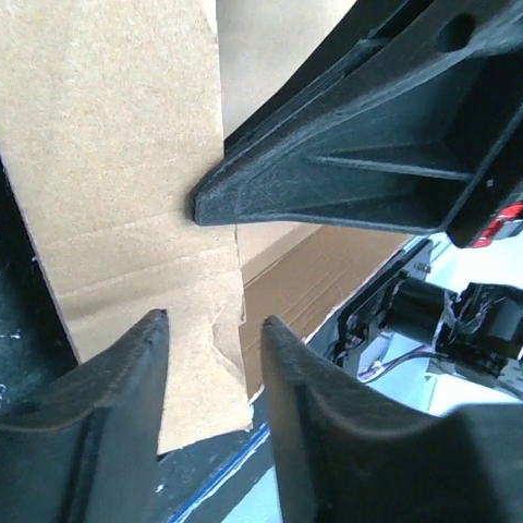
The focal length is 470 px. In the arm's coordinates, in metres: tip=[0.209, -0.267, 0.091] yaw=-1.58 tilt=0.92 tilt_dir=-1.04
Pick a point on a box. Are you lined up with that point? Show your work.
Box: pixel (95, 71)
Spot straight below the gripper: (166, 299)
Error right in the picture ≈ -0.021 m
Error up in the picture ≈ 0.074 m
Picture right, in the arm's axes = (cos(yaw), sin(yaw)) = (cos(-1.58), sin(-1.58)) = (-0.009, -1.000)
Picture up, in the arm's axes = (-sin(yaw), cos(yaw)) = (1.000, -0.009)
Move = error right × picture right + error up × picture up = -0.021 × (-0.009, -1.000) + 0.074 × (1.000, -0.009) = (0.074, 0.020) m
New position = tip + move = (0.209, -0.267) + (0.074, 0.020) = (0.283, -0.247) m
Distance to move = √(0.074² + 0.020²) = 0.077 m
Lined up (within 0.02 m)? 0.077 ≥ 0.02, so no
